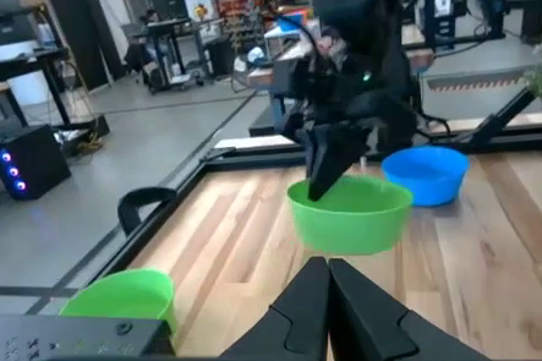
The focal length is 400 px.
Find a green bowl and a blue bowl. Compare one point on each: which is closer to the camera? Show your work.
Green bowl: pixel (349, 224), depth ~ 36.1 cm
Blue bowl: pixel (428, 168), depth ~ 62.6 cm
Comparison: 36.1 < 62.6
Answer: green bowl
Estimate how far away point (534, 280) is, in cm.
41.2
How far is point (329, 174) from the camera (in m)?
0.426
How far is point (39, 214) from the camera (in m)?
3.041
